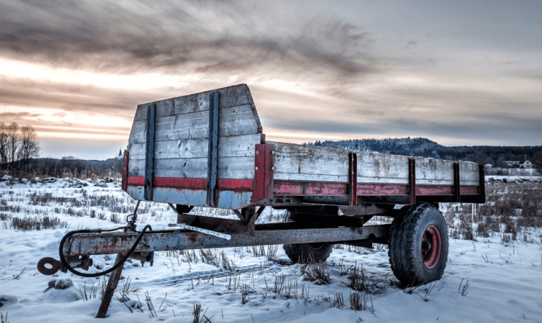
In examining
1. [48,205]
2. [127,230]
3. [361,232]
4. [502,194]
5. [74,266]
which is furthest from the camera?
[502,194]

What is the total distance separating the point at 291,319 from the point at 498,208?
14.7m

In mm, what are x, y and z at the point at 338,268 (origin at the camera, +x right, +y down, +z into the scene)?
(1089, 1753, 5881)

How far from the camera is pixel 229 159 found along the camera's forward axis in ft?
10.5

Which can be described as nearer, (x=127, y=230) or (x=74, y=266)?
(x=74, y=266)

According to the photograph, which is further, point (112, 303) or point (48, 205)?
point (48, 205)

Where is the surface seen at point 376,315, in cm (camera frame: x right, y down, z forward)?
(110, 162, 380)

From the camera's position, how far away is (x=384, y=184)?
4462 mm

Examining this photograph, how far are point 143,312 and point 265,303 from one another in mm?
1372

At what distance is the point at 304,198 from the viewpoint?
3821 mm

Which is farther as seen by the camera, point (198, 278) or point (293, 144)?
point (198, 278)

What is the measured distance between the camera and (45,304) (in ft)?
12.2

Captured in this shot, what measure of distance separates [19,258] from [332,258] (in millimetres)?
5322

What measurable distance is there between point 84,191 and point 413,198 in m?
19.3

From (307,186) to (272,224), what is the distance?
139cm

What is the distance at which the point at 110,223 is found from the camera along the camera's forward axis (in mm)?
8933

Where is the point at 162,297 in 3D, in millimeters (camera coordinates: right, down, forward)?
(-1297, 1626, 4160)

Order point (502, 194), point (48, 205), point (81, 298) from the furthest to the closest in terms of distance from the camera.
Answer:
point (502, 194)
point (48, 205)
point (81, 298)

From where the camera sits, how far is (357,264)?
6.39 metres

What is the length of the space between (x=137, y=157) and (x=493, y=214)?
1406 centimetres

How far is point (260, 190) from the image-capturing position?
2.94 metres

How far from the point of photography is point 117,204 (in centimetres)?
1422

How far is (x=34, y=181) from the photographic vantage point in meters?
26.1
